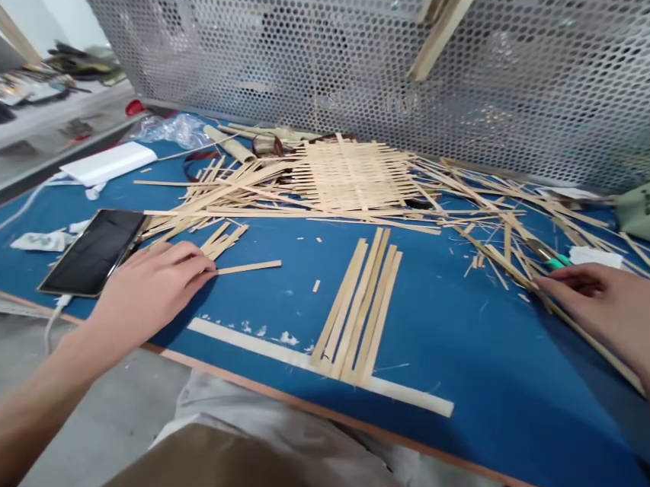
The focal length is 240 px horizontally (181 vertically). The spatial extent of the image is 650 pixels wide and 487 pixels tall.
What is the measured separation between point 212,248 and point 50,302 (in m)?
0.201

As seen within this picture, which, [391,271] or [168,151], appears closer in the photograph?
[391,271]

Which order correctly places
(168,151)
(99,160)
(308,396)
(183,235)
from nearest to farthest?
(308,396) < (183,235) < (99,160) < (168,151)

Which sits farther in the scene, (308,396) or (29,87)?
(29,87)

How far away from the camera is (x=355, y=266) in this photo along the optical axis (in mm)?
347

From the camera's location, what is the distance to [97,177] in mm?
346

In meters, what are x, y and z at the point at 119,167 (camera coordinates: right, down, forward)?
(-0.363, -0.179, 0.369)

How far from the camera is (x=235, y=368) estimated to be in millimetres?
239

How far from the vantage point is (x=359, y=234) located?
0.386 meters

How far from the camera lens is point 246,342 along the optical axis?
0.839ft

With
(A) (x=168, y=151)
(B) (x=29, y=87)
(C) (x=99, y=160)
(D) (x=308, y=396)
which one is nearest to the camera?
(D) (x=308, y=396)

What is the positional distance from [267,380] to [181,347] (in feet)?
0.340

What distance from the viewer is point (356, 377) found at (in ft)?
0.843

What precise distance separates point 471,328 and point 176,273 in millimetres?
345

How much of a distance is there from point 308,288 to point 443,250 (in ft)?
0.732

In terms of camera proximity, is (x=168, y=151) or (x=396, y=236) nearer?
(x=396, y=236)

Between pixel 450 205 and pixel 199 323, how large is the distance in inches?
18.81

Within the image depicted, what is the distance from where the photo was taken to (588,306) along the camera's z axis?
303 millimetres

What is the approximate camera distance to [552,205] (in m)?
0.512

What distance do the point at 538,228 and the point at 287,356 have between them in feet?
1.616

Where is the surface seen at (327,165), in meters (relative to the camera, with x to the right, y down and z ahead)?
(0.000, -0.184, 0.431)

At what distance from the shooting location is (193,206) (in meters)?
0.345

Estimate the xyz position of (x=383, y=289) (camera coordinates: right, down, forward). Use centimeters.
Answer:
(7.3, 8.0, 33.3)
